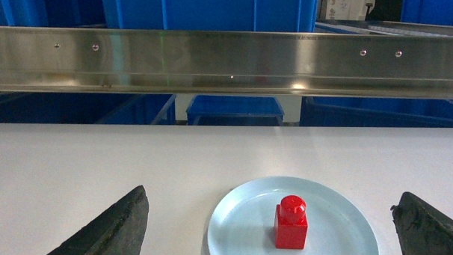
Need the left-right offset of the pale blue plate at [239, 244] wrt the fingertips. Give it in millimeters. 18 mm to the left.
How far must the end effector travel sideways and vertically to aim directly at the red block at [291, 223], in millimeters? 36 mm to the right, then 170 mm down.
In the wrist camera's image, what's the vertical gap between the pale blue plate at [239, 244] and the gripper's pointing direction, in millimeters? 204 mm down.
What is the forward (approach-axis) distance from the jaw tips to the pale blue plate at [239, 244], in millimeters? 144 mm.
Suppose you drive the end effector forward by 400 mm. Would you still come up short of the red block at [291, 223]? No.
